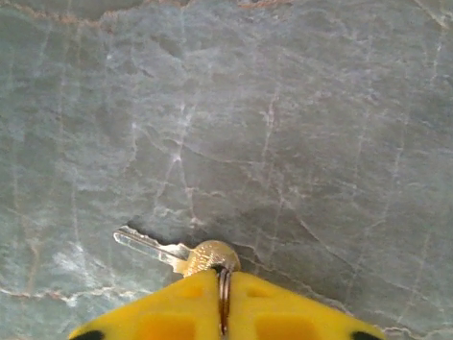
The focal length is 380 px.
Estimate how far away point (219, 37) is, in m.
0.101
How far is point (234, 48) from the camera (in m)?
0.100
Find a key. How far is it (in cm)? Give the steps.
Pixel: (210, 254)
Endpoints: (124, 245), (239, 265)
Span in the image = √((239 - 124)² + (265 - 245)²) = 117 px
True span ≈ 3.1 cm
Distance = focal length × true span / span in the image = 380 × 3.1 / 117 = 10.1 cm
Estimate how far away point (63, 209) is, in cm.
10.2
